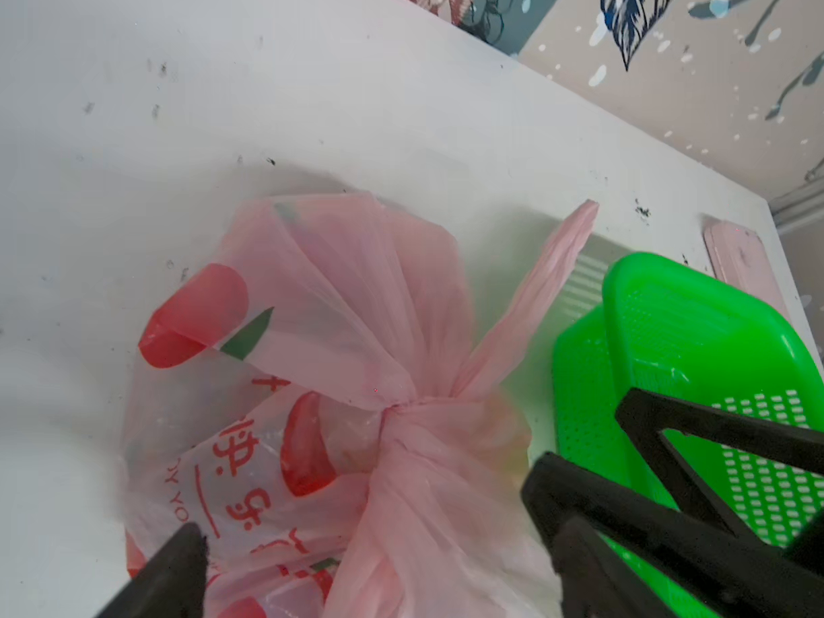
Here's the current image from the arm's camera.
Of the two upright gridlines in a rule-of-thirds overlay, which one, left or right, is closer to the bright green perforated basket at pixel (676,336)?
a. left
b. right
b.
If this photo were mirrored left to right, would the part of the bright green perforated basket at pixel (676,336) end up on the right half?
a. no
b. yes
a.
